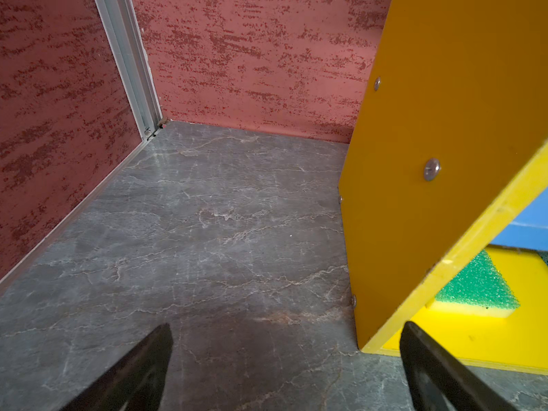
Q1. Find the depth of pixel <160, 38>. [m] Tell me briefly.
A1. Roughly 0.376 m from the viewpoint.

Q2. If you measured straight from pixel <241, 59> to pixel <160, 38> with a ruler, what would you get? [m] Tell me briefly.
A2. My estimate is 0.130 m.

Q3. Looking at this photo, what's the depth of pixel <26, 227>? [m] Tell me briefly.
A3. Maybe 0.282 m.

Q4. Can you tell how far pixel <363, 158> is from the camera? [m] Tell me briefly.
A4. 0.225 m.

